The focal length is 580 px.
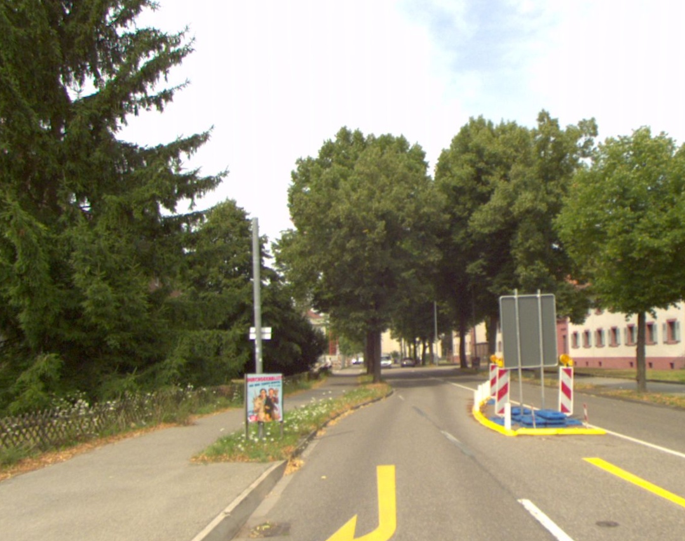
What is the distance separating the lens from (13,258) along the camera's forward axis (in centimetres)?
1685

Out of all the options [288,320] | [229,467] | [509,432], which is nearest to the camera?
[229,467]

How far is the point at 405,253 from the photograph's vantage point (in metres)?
30.8

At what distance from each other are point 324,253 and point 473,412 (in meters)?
14.3

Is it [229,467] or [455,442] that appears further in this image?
[455,442]

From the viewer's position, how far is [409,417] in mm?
14693

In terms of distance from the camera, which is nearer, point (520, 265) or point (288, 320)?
point (520, 265)

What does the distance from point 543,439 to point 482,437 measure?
4.03ft

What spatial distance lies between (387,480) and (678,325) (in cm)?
3709

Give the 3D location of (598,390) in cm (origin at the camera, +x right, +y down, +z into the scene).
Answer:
(1020, 468, 2139)

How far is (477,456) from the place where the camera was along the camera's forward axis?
901 centimetres

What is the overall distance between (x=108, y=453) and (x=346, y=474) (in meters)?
4.78

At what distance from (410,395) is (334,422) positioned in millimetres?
9370

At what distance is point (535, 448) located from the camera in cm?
957

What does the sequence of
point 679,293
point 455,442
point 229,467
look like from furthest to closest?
1. point 679,293
2. point 455,442
3. point 229,467

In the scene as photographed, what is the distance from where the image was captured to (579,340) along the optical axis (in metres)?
55.0

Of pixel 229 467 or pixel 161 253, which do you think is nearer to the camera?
pixel 229 467

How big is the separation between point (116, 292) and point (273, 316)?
26.0 metres

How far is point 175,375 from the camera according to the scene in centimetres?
1633

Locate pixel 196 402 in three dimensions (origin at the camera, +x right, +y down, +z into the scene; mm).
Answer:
(-3740, 3498, 15388)

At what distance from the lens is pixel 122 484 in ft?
25.0

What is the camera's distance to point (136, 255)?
1810cm

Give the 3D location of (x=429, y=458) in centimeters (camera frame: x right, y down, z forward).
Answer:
(145, 305, 898)
